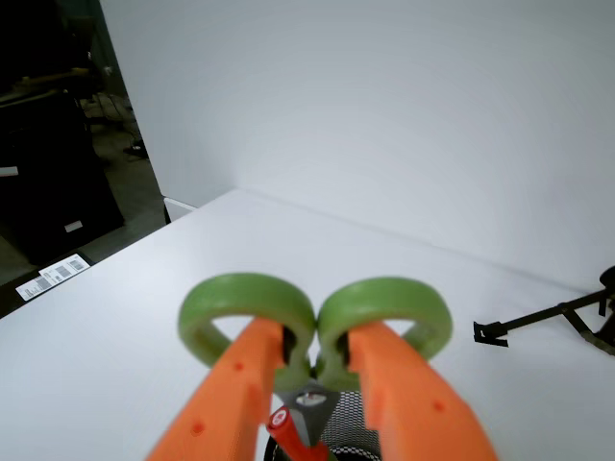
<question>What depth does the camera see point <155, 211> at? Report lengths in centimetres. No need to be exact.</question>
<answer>about 179 cm</answer>
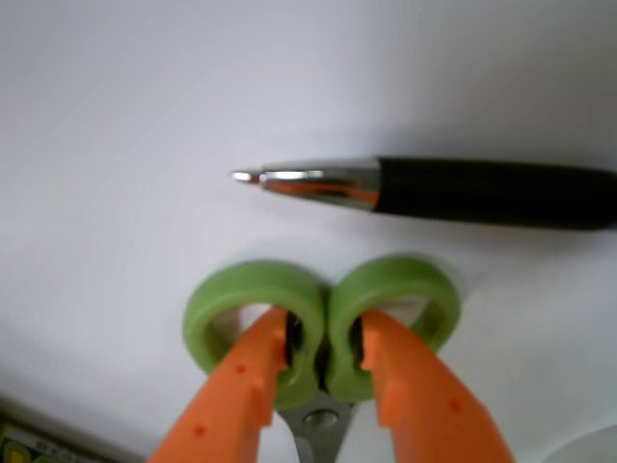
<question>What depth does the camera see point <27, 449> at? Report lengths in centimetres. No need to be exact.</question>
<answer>about 8 cm</answer>
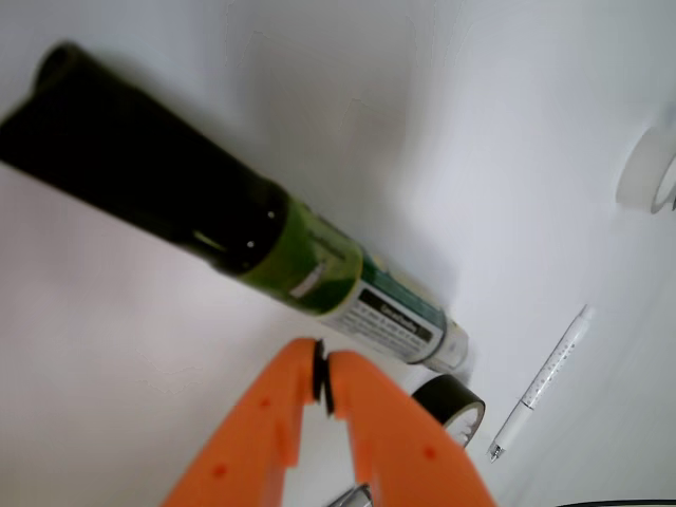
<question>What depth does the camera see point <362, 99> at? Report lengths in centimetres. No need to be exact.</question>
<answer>about 8 cm</answer>
